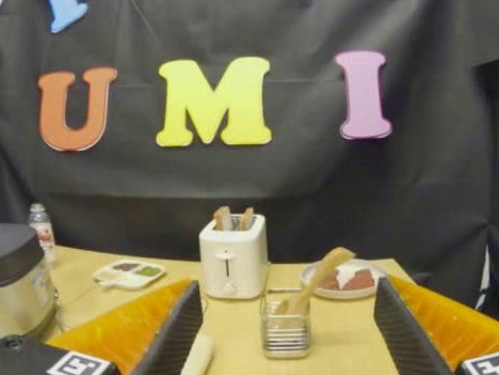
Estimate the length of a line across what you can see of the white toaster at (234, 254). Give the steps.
True span: about 14.3 cm
Opposite edges: (199, 254), (268, 254)
Apparent span = 268 - 199 = 69 px
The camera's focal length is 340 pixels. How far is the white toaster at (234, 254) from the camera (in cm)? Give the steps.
Distance from the camera = focal length * true span / apparent span = 340 * 14.3 / 69 = 70.5 cm
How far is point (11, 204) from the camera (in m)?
0.97
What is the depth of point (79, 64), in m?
1.01
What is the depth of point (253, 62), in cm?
106.6
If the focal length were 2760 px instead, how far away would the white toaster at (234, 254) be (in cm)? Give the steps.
Distance from the camera = focal length * true span / apparent span = 2760 * 14.3 / 69 = 572.0 cm
